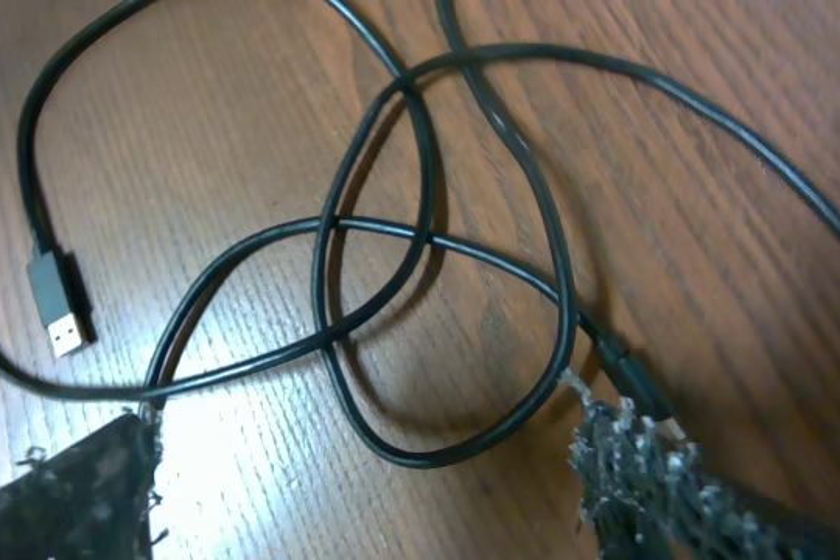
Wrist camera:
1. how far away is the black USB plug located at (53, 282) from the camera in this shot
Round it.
~8 inches.
